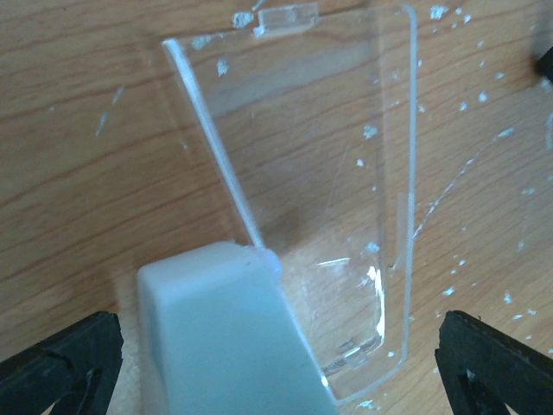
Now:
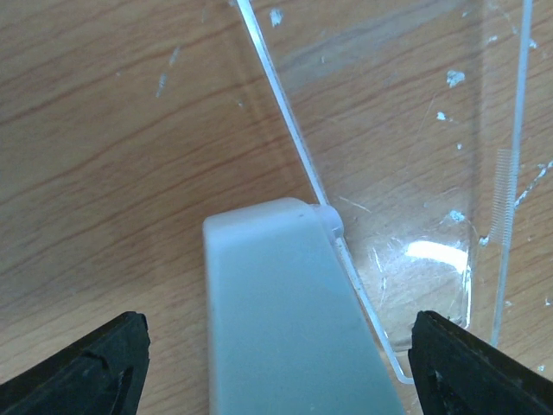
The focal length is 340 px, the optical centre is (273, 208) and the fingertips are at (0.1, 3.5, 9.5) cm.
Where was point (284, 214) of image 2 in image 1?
[231, 263]
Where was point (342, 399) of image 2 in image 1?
out of view
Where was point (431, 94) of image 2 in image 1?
[352, 144]
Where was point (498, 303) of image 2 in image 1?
[405, 320]
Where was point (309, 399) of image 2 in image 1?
out of view
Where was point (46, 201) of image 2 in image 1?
out of view
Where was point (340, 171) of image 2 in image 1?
[276, 211]
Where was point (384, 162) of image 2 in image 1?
[315, 202]
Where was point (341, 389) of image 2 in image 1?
out of view
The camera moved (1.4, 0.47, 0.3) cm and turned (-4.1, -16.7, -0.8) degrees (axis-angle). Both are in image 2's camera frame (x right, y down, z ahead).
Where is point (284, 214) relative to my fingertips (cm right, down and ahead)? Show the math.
Match in image 1: (231, 263)
Lens distortion: small
With the camera's turn undone = (231, 263) rotated by (4.1, 16.7, 0.8) degrees = (330, 238)
Shift in x = 330 − 284 = 46 px
Pixels from centre = 330 − 273 = 57 px
Depth = (focal length × move right − pixels from centre × move ahead) ÷ shift = (340 × 1.4 − 57 × 0.3) ÷ 46 = (476 − 17.1) ÷ 46 = 458.9 ÷ 46 = 10.0 cm
Right of the camera = (x − centre x) × depth ÷ focal length = (284 − 273) × 10.0 ÷ 340 = 0.3 cm
Down from the camera = (y − centre y) × depth ÷ focal length = (214 − 208) × 10.0 ÷ 340 = 0.2 cm
Offset = (right, down, depth) − fingertips = (0.3, 0.2, 10.0) − (0.1, 3.5, 9.5) = (0.2, -3.3, 0.5) cm
Would the fingertips close on that exact spot? no
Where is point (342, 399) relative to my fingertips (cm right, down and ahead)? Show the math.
Match in image 1: out of view, so can't triangulate
Estimated depth ≈ 7.5 cm
Right of the camera = (x − centre x) × depth ÷ focal length = (342 − 273) × 7.5 ÷ 340 = 1.5 cm
Down from the camera = (y − centre y) × depth ÷ focal length = (399 − 208) × 7.5 ÷ 340 = 4.2 cm
Offset = (right, down, depth) − fingertips = (1.5, 4.2, 7.5) − (0.1, 3.5, 9.5) = (1.4, 0.7, -2.0) cm
Would the fingertips close on that exact spot? yes
